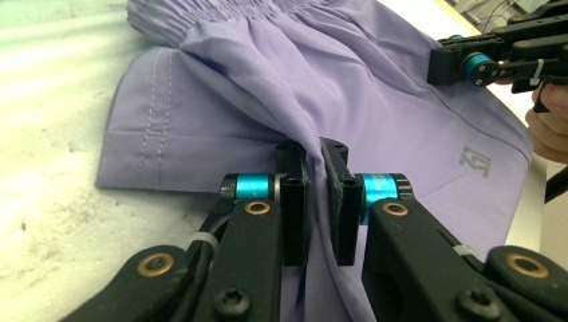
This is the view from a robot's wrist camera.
What is the depth value of the shorts at (374, 114) in inches? Roughly is fine. Digits only.
Answer: 6
What distance is the spot at pixel (547, 82) from the camera at in inches? Roughly is fine. Digits only.
Answer: 7
Of the two, the spot at pixel (507, 114) and the spot at pixel (259, 130), which one is farther back?
Answer: spot at pixel (507, 114)
Depth estimate for the spot at pixel (316, 201), please. (in inches) Roughly is fine. Digits only.
Answer: 4
From the shorts at (374, 114), how far is the spot at pixel (316, 201) in inches? Roughly is fine. Digits only.
Answer: 4
Who is nearer to the camera, the spot at pixel (60, 46) or the spot at pixel (493, 40)?
Answer: spot at pixel (60, 46)
In three-dimensional space, how far apart are the spot at pixel (35, 171) and the spot at pixel (507, 114) in inches? Roughly is fine. Digits only.
Answer: 10
What's the z-distance of the spot at pixel (35, 171) from the camera in inches? Roughly is fine. Digits only.
Answer: 4
